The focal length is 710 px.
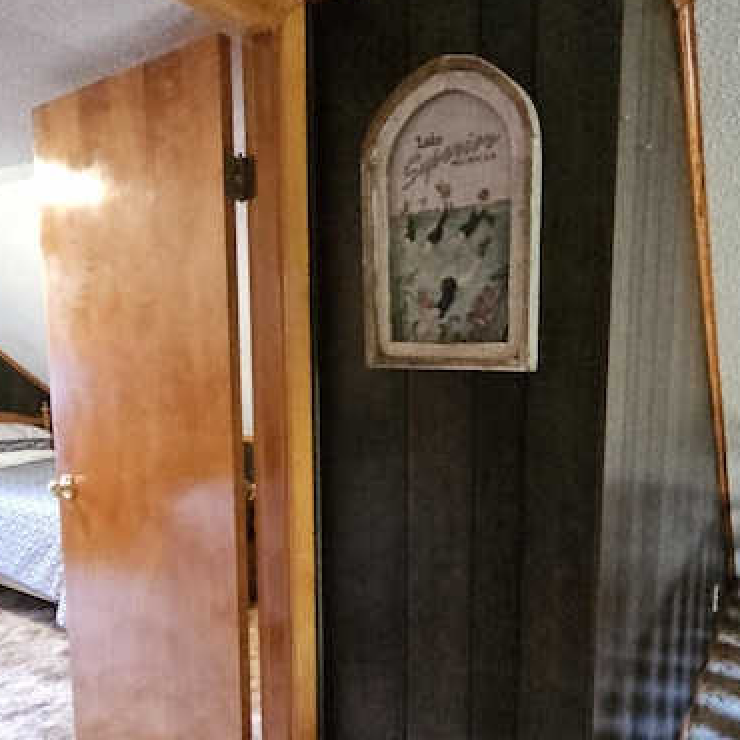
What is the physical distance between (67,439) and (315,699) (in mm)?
991

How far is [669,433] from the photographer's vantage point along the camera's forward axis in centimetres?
181

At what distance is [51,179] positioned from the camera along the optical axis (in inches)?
75.1

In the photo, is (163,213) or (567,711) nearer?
(567,711)

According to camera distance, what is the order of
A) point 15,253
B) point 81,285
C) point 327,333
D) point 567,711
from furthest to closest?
point 15,253, point 81,285, point 327,333, point 567,711

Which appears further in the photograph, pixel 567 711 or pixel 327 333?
pixel 327 333

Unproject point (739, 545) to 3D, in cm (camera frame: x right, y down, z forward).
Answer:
(176, 84, 331)

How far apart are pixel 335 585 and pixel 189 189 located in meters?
0.92

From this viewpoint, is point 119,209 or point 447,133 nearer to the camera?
point 447,133

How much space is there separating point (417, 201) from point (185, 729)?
53.4 inches

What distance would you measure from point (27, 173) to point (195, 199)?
1856mm

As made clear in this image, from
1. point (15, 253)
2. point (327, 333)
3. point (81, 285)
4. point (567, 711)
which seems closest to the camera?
point (567, 711)

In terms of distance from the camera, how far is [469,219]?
4.23 ft

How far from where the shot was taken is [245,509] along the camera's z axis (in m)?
1.59

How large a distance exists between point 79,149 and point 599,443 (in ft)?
4.76

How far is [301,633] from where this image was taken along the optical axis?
59.5 inches

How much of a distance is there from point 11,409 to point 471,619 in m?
4.41

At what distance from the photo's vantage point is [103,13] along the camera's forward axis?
5.19 ft

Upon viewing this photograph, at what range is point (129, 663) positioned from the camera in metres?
1.81

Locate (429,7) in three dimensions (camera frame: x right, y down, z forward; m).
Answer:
(0.11, -0.65, 1.34)

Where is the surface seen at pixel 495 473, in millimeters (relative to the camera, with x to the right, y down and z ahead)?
(234, 196, 1308)

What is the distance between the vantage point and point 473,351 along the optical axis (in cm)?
130

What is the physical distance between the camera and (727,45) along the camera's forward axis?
1594mm
